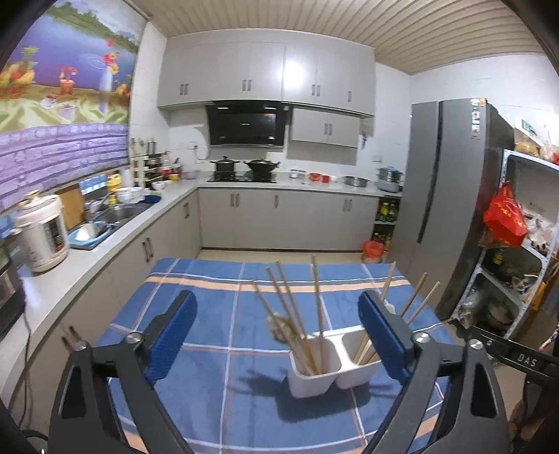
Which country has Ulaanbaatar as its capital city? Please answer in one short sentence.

Ulaanbaatar is the capital of Mongolia.

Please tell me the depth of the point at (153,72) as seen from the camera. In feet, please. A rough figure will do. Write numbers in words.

Five feet

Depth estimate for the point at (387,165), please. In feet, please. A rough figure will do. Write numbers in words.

Nine feet

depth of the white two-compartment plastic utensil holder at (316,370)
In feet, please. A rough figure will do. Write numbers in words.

One foot

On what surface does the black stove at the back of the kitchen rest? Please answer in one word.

Countertop

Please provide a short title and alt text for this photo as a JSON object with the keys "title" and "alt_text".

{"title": "Robot Gripper in a Kitchen", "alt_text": "A black gripper reaches over a table with a blue plaid cloth and a white holder of wooden utensils, in a kitchen with pale cabinets."}

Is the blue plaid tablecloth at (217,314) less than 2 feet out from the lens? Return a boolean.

True

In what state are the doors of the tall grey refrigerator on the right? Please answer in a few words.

They are shut.

